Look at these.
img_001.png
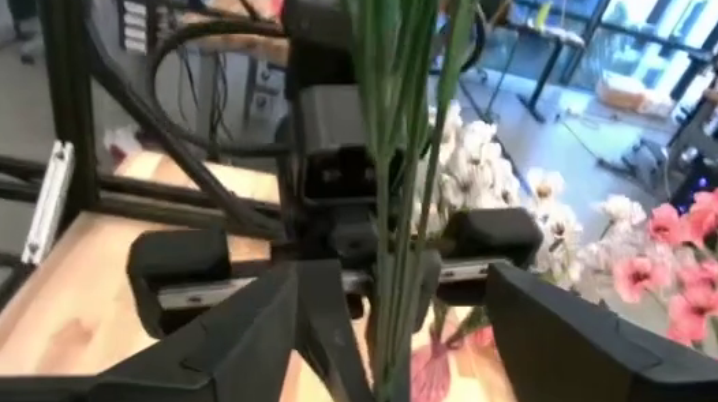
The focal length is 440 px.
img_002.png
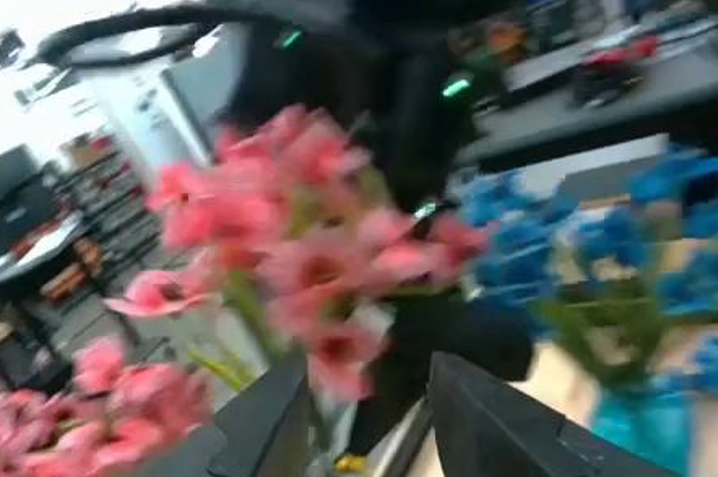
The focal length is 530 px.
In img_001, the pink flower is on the right.
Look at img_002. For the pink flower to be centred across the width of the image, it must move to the right.
